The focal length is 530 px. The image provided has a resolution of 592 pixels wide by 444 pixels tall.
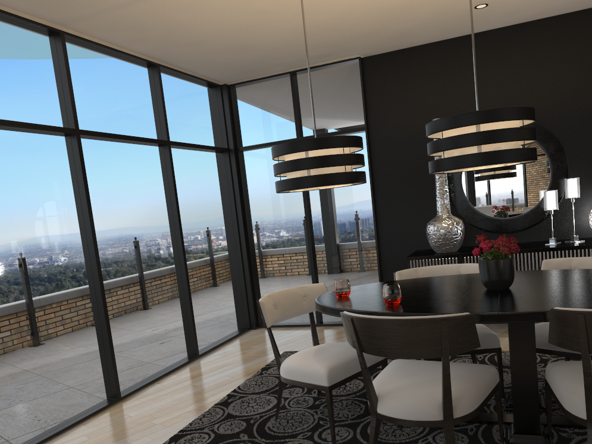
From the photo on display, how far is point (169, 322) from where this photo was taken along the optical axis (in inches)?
184

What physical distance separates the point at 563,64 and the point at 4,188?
458 cm

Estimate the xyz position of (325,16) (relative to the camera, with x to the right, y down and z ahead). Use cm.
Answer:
(23, -156, 419)

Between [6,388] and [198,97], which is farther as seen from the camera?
[198,97]

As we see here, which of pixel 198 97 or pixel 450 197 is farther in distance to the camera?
pixel 198 97

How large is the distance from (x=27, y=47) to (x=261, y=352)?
309 centimetres

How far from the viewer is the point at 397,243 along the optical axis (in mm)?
5416

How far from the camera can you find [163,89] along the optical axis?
4997 millimetres

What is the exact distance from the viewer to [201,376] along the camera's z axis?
4347 millimetres

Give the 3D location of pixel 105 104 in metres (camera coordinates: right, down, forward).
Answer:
(-1.50, -0.92, 4.25)

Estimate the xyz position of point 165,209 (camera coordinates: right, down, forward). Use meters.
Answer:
(-1.18, -0.11, 4.81)

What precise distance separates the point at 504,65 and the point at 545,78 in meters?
0.37

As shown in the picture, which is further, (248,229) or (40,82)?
(248,229)

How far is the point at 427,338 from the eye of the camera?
2.19 meters

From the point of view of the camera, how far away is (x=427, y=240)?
5.30m

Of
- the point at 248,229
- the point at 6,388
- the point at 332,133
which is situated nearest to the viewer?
the point at 6,388

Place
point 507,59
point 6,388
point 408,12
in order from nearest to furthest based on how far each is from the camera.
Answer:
point 6,388 < point 408,12 < point 507,59

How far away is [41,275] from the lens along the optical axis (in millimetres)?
3478

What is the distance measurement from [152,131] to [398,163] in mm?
2393

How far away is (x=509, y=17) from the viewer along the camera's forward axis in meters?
4.72

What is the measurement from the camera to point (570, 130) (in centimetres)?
479

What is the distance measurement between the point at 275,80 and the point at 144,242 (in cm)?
237

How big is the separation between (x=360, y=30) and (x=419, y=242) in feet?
6.82
